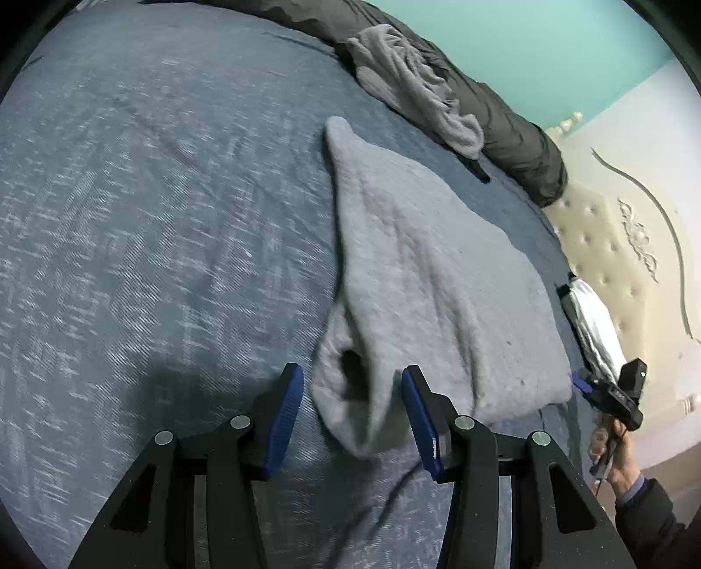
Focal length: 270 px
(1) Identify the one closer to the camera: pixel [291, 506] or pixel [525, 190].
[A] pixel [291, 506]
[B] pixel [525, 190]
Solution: A
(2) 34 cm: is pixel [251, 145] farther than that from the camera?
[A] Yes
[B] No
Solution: B
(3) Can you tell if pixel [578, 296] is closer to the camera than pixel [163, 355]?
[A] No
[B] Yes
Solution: A
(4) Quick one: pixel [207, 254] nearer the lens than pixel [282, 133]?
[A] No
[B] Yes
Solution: B
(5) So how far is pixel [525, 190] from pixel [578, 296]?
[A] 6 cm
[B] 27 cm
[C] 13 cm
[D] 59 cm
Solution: D
